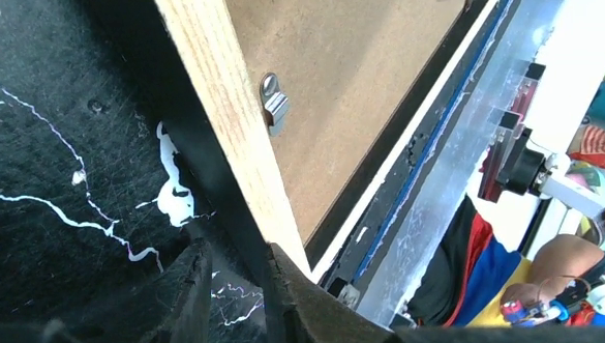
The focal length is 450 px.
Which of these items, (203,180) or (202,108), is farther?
(203,180)

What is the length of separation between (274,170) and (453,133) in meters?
0.39

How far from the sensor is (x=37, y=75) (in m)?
0.08

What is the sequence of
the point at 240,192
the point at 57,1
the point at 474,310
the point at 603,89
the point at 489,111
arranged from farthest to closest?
the point at 603,89, the point at 474,310, the point at 489,111, the point at 240,192, the point at 57,1

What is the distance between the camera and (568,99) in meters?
2.13

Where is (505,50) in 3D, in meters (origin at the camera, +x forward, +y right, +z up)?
(0.547, 0.227, 0.136)

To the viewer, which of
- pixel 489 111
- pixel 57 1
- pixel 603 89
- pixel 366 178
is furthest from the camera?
pixel 603 89

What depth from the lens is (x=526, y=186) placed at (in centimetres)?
113.1

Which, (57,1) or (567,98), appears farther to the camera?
(567,98)

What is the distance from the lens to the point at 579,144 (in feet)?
7.67

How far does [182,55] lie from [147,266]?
73mm

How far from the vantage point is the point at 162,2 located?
71 mm

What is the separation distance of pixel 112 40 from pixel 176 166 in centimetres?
4.2

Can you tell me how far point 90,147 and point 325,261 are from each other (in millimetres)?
139

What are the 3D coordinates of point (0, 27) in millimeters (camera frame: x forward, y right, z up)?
(69, -50, 24)

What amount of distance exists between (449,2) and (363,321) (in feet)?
0.68

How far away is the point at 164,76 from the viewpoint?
0.286 feet

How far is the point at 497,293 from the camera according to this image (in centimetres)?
112.7

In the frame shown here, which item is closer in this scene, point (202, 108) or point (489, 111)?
point (202, 108)

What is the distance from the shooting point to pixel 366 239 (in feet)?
1.21

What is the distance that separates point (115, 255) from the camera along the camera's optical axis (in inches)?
4.46

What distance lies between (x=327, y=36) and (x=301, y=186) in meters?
0.06

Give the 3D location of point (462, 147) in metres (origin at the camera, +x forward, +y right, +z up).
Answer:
(0.592, 0.197, 0.029)
